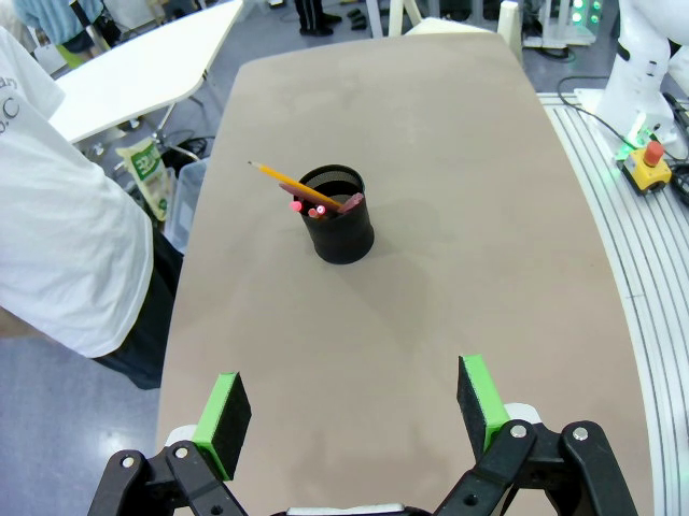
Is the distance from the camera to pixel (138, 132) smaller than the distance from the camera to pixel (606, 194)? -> no
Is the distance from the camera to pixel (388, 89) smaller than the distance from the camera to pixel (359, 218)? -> no
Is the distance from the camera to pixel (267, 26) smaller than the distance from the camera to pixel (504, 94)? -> no
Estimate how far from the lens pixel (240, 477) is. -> Looks like 395mm.
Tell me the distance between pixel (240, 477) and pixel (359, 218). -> approx 333mm
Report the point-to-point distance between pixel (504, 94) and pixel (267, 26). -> Looks like 2904mm.
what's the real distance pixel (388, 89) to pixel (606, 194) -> 469mm or so.
